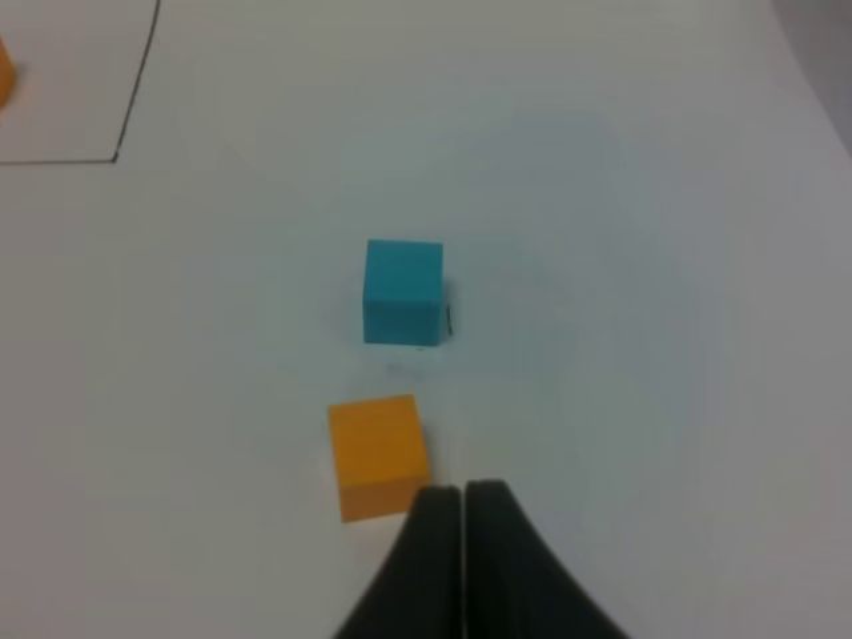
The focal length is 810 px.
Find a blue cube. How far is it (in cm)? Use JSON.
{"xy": [404, 278], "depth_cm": 41.8}
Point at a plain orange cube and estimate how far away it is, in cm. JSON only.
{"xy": [377, 433], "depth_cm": 36.7}
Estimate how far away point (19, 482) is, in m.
0.385
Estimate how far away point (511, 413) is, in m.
0.422
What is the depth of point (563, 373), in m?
0.439
